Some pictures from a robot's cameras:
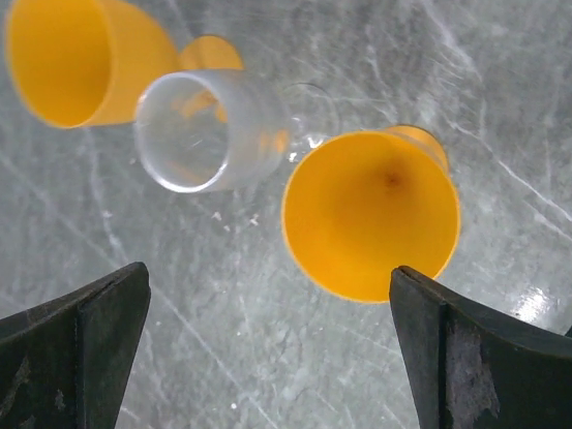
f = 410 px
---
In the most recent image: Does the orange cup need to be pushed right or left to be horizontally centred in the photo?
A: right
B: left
A
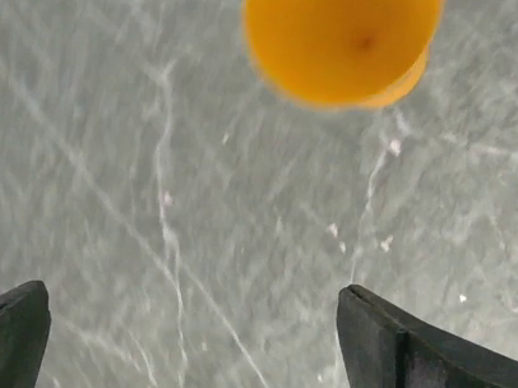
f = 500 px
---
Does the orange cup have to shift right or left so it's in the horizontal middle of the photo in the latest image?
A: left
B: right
A
